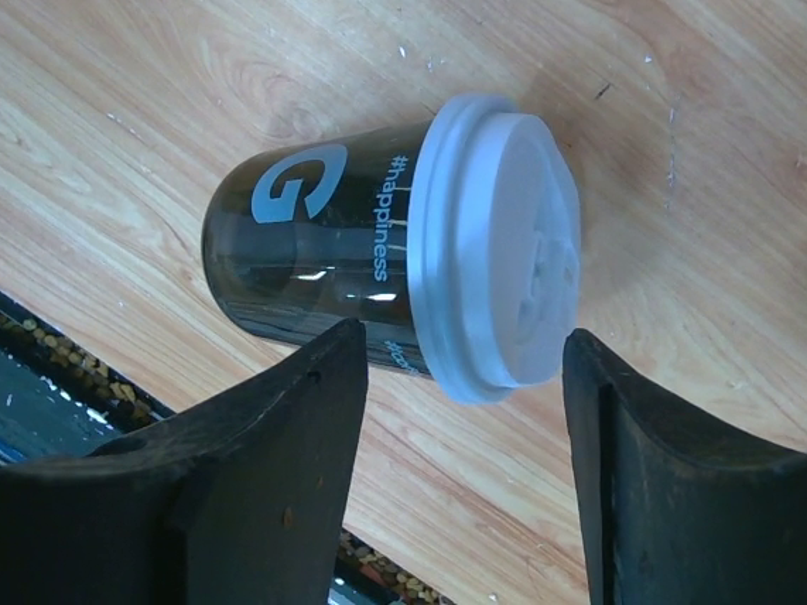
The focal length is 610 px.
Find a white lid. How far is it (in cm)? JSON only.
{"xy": [495, 205], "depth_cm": 14.4}
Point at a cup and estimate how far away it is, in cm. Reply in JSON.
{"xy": [399, 226], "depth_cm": 14.4}
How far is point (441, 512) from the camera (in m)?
0.287
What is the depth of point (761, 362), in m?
0.228
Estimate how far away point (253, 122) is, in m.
0.230
